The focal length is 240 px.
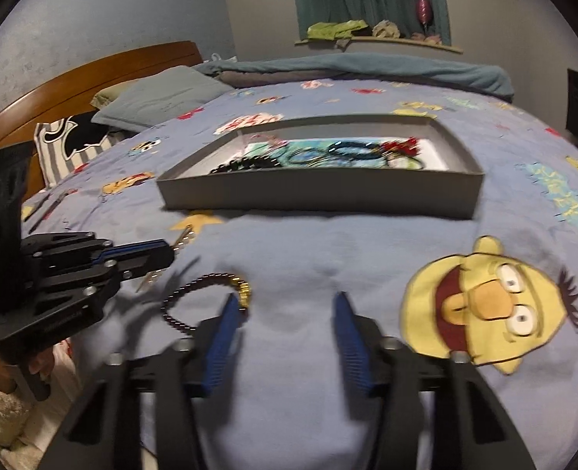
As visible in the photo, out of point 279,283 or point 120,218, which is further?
point 120,218

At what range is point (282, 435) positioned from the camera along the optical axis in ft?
0.267

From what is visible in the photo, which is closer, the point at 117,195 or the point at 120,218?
the point at 120,218

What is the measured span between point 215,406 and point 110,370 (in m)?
0.065

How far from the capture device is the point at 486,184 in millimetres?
170

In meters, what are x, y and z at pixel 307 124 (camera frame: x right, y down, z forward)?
(0.027, -0.158, 0.315)

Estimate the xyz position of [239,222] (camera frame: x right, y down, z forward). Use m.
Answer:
(-0.040, -0.010, 0.192)

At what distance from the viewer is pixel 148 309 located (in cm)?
15.5

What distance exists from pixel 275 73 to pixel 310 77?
0.643 ft

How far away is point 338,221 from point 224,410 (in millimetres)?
136

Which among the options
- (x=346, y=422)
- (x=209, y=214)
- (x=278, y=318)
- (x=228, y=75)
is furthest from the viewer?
(x=228, y=75)

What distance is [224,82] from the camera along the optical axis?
3.824 ft

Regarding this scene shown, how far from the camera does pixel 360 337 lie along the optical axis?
80 mm

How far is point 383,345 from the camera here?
73 mm

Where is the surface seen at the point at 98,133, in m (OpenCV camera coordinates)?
(-0.818, -0.446, 0.714)

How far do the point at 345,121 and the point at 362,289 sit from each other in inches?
10.00

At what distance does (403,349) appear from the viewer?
70 millimetres

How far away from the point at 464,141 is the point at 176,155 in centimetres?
50.2

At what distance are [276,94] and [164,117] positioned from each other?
43.4 centimetres

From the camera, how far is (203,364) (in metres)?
0.067

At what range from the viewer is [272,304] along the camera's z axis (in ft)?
0.456

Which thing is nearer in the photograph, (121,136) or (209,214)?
(209,214)

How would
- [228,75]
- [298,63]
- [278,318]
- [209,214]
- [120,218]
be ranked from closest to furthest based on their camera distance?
1. [278,318]
2. [209,214]
3. [120,218]
4. [298,63]
5. [228,75]
